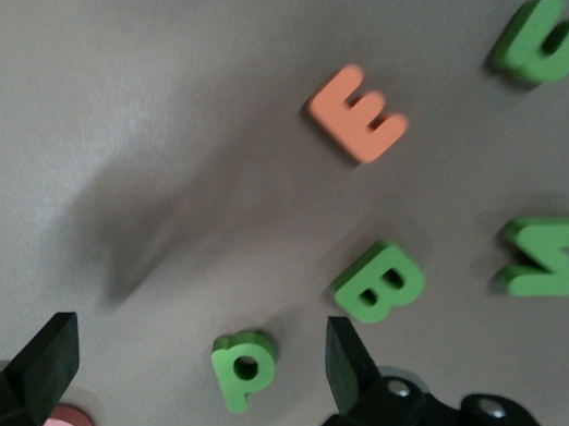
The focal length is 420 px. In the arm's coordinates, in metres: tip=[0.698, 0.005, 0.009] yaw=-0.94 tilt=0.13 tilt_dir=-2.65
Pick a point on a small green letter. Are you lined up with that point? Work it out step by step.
Small green letter: at (243, 356)
Where the gripper would land: (205, 318)
Error right in the picture ≈ 0.016 m
Error up in the picture ≈ -0.018 m
Picture right, in the arm's axes = (cos(yaw), sin(yaw)) = (cos(-0.94), sin(-0.94)) = (0.590, -0.808)
Picture up, in the arm's axes = (-sin(yaw), cos(yaw)) = (0.808, 0.590)
Move = error right × picture right + error up × picture up = 0.016 × (0.590, -0.808) + (-0.018) × (0.808, 0.590) = (-0.005, -0.024) m
Goal = tip + move = (0.698, 0.005) + (-0.005, -0.024) = (0.693, -0.019) m
Distance to move = √((-0.005)² + (-0.024)²) = 0.025 m
Lined up (within 0.02 m)? 0.025 ≥ 0.02, so no
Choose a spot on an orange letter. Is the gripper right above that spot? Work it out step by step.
Orange letter: at (367, 133)
Where the gripper would land: (205, 318)
Error right in the picture ≈ 0.062 m
Error up in the picture ≈ 0.078 m
Picture right, in the arm's axes = (cos(yaw), sin(yaw)) = (cos(-0.94), sin(-0.94)) = (0.590, -0.808)
Picture up, in the arm's axes = (-sin(yaw), cos(yaw)) = (0.808, 0.590)
Move = error right × picture right + error up × picture up = 0.062 × (0.590, -0.808) + 0.078 × (0.808, 0.590) = (0.100, -0.004) m
Goal = tip + move = (0.698, 0.005) + (0.100, -0.004) = (0.798, 0.001) m
Distance to move = √(0.100² + (-0.004)²) = 0.100 m
Lined up (within 0.02 m)? 0.100 ≥ 0.02, so no
